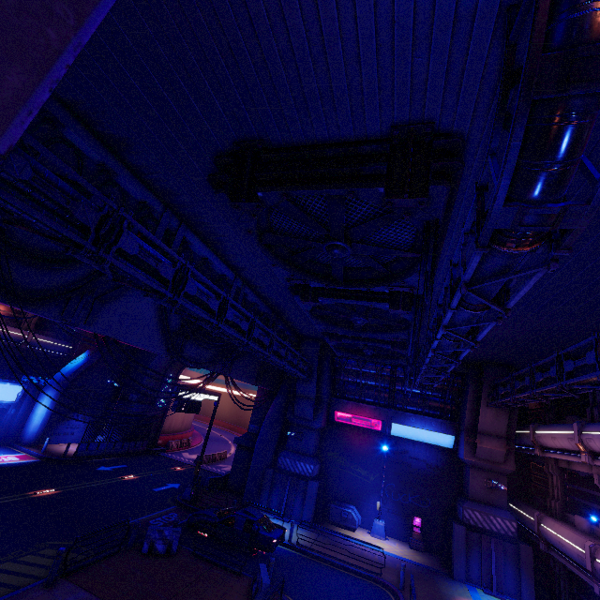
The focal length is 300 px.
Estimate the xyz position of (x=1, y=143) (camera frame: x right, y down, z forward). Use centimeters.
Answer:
(-142, -74, 143)

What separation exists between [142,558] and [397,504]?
1771cm

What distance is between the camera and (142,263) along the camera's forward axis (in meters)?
7.99

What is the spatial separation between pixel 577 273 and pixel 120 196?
14161 mm

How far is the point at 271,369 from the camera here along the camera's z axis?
23703 millimetres

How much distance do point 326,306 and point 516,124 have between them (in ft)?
37.0

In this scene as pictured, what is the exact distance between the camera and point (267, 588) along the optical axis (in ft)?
37.8

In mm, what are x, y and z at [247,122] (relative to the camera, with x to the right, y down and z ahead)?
(-1125, -3773, 6371)

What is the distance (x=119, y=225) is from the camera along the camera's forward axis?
23.7ft

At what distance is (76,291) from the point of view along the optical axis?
8.95 metres

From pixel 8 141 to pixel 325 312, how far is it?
12.8 meters

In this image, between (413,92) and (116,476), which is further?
(116,476)

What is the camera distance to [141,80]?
5.96 m

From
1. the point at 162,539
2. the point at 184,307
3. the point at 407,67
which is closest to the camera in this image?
the point at 407,67

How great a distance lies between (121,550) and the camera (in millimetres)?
13211

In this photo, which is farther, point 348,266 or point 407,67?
point 348,266

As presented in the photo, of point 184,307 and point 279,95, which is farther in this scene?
point 184,307

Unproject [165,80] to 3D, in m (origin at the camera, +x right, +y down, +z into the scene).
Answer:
(-2.63, -4.29, 5.86)

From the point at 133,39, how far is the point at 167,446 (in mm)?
38440

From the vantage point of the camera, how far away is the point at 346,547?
61.5ft

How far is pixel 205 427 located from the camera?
64125 mm

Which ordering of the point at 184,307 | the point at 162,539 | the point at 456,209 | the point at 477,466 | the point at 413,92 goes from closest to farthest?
the point at 413,92, the point at 456,209, the point at 184,307, the point at 162,539, the point at 477,466

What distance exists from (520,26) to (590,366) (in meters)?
10.5
